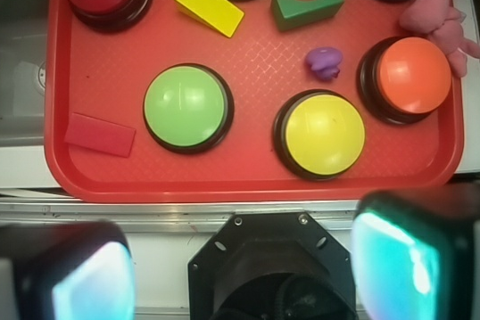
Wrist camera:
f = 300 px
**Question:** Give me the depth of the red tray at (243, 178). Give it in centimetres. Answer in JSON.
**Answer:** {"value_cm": 28.8}

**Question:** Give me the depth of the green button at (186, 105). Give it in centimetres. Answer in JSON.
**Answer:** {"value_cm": 25.5}

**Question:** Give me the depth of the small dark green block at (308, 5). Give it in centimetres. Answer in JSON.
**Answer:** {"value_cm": 26.4}

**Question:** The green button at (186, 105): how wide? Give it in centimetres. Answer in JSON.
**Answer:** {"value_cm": 7.9}

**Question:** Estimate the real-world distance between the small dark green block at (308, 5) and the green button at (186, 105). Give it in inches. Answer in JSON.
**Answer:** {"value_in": 5.6}

